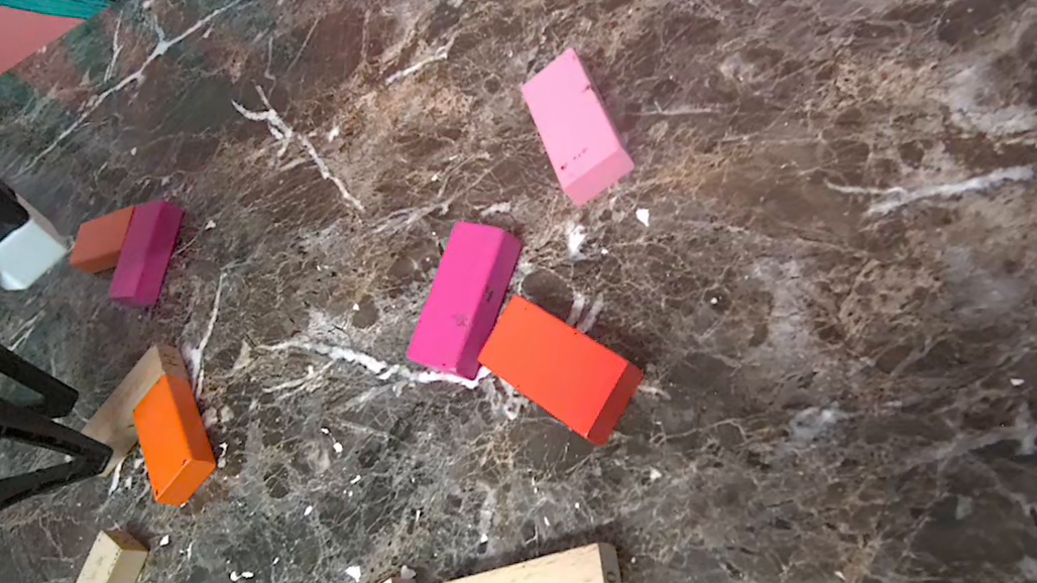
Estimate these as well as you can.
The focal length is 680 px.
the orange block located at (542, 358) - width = 2.9 cm
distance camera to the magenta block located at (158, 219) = 41.5 cm
